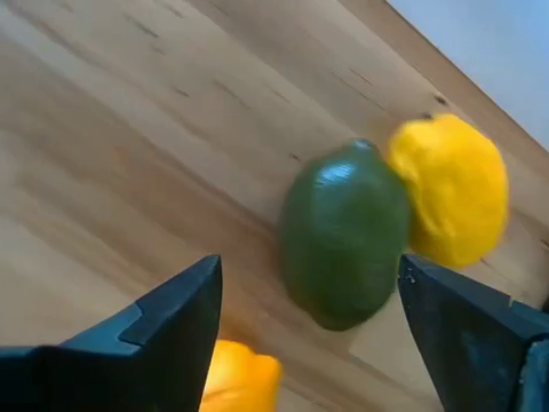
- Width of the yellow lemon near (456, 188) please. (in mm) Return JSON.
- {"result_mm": 40}
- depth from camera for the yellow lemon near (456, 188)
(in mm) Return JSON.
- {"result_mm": 143}
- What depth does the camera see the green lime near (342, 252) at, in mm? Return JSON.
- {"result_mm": 137}
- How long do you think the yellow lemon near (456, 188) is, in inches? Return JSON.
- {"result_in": 2.5}
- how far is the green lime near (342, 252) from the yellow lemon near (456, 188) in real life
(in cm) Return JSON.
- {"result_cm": 5.1}
